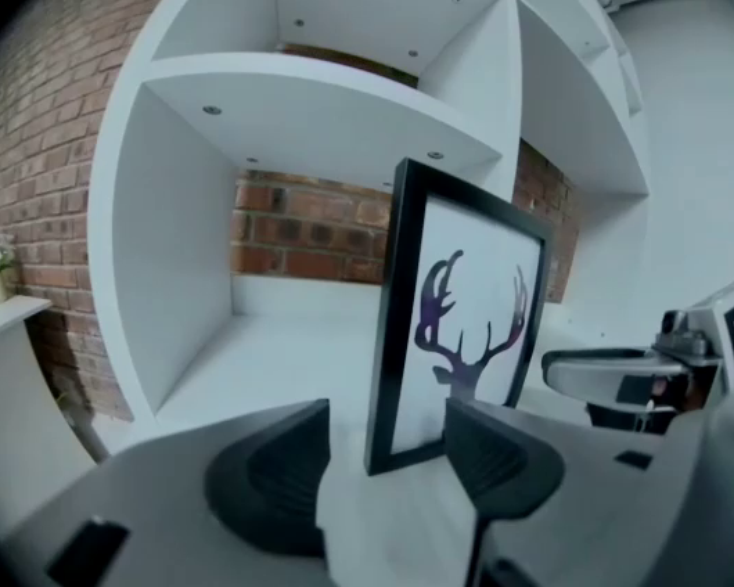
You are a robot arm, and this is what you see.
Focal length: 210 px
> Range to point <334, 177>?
29.0 centimeters
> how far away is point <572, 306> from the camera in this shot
52.8 centimeters
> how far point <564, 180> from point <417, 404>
94.9 centimeters
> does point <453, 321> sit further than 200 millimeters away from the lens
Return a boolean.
false
